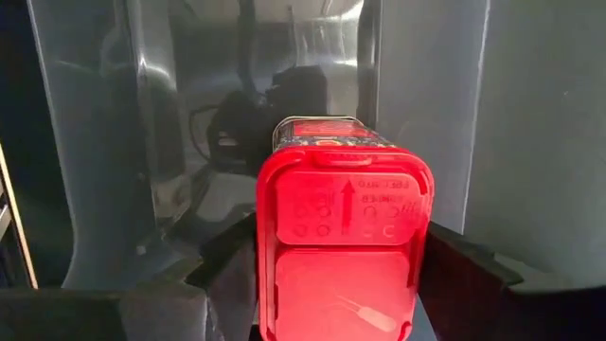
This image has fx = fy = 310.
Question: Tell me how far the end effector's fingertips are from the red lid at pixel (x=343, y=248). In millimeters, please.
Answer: 25 mm

